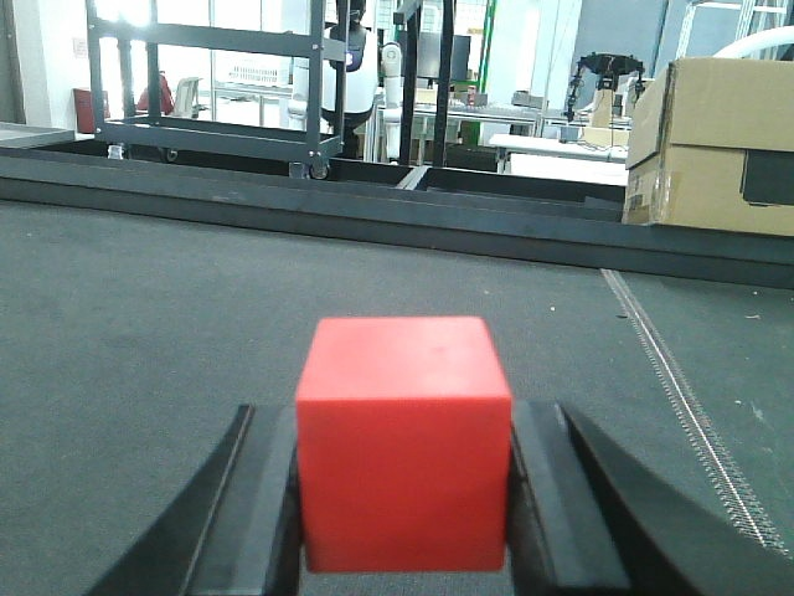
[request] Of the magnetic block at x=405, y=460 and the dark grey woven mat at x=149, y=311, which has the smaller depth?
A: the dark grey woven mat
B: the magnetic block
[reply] B: the magnetic block
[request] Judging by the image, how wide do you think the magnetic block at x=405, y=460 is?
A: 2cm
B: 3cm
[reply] B: 3cm
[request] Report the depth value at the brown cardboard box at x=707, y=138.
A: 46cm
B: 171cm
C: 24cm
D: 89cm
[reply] D: 89cm
